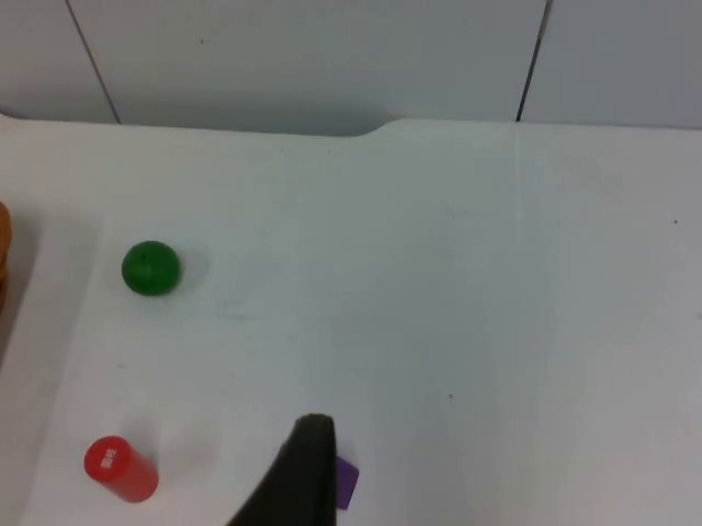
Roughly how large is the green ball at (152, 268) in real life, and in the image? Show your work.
Physical span ≈ 4.4 cm
Edge pixels: (122, 268), (180, 268)
Apparent span = 180 − 122 = 58 px
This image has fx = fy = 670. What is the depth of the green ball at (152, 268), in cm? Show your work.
Distance = focal length × physical span ÷ apparent span = 670 × 4.4 ÷ 58 = 50.8 cm
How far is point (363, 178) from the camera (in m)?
0.617
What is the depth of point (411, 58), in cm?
59.0
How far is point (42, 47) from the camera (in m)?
0.620
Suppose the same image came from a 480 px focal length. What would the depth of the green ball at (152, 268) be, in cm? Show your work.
Distance = focal length × physical span ÷ apparent span = 480 × 4.4 ÷ 58 = 36.4 cm
